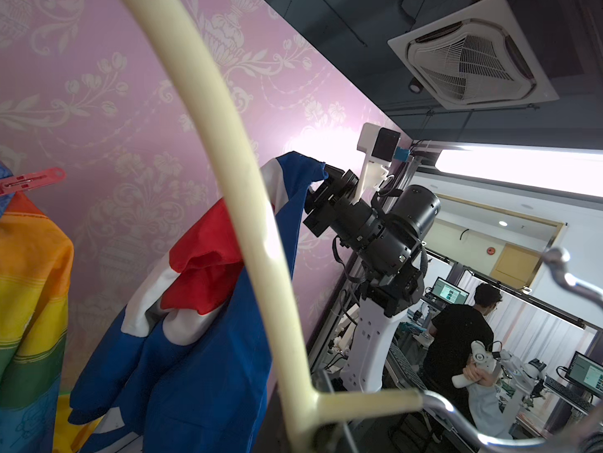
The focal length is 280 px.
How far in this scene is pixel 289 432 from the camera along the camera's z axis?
61 millimetres

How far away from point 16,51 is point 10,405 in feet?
1.51

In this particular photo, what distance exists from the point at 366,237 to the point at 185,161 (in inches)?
15.38

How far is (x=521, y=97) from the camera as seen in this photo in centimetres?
209.1

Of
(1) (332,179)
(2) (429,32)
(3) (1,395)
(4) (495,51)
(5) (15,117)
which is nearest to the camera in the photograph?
(3) (1,395)

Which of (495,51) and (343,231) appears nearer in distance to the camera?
(343,231)

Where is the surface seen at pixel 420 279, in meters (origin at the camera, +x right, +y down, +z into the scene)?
(0.168, 0.070, 0.392)

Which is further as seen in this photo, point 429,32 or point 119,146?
point 429,32

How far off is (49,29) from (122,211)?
27.8 centimetres

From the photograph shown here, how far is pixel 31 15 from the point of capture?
408mm

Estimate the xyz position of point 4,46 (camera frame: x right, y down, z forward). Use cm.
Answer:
(-43.4, -24.5, 40.5)

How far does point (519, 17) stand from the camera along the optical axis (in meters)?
1.65

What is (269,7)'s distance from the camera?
54.4cm

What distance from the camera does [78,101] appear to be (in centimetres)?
45.7

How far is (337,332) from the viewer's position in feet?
2.63

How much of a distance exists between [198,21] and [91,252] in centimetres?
44.3

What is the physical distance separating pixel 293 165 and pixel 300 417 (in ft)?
1.08

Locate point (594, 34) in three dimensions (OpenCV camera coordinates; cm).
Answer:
(179.1, -109.9, 167.6)

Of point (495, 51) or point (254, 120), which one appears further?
point (495, 51)

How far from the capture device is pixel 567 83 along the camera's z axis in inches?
81.54

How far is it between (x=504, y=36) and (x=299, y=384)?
2.38 meters

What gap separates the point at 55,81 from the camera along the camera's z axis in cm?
43.9

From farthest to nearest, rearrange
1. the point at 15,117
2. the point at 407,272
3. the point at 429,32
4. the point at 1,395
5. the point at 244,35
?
the point at 429,32 → the point at 244,35 → the point at 15,117 → the point at 407,272 → the point at 1,395
